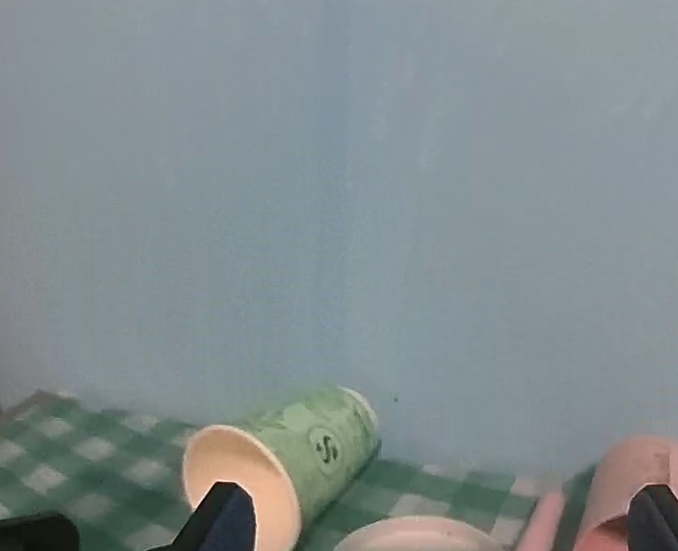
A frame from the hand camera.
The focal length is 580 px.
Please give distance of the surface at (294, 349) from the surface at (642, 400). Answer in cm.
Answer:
26.3 centimeters
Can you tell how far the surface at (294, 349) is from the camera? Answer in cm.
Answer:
45.2 centimeters
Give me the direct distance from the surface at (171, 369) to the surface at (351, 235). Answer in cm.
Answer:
21.8 centimeters
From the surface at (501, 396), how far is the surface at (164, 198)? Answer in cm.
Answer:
31.4 centimeters
